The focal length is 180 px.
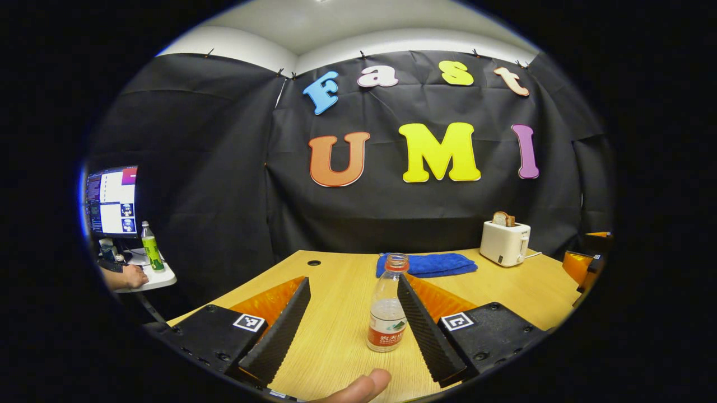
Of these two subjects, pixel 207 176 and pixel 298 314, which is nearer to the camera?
pixel 298 314

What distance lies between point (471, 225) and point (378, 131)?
62.1cm

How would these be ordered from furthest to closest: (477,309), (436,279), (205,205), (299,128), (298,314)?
(299,128)
(205,205)
(436,279)
(298,314)
(477,309)

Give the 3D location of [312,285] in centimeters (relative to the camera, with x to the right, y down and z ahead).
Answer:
(-12.8, 27.1, 46.7)

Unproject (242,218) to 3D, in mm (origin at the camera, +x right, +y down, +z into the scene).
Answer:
(-546, 76, 732)

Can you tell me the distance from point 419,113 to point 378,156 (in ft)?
0.997

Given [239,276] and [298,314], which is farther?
[239,276]

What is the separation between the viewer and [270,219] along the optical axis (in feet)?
2.845

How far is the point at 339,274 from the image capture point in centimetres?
55.4

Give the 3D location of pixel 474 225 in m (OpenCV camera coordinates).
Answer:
(0.499, 0.102, 0.637)

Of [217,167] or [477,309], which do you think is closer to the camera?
[477,309]

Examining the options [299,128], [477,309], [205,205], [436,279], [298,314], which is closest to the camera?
[477,309]

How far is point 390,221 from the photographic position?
0.714 metres

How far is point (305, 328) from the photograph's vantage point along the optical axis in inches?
10.54

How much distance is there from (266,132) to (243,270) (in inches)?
33.51

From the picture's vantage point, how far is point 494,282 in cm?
35.5

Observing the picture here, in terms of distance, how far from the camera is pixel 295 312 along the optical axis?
9.6cm

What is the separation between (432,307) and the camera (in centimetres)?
8.9

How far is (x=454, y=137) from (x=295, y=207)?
822mm

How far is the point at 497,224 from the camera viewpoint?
51.9 cm

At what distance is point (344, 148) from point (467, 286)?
780 mm

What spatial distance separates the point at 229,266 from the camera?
0.649 metres

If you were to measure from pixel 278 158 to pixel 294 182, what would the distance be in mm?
195
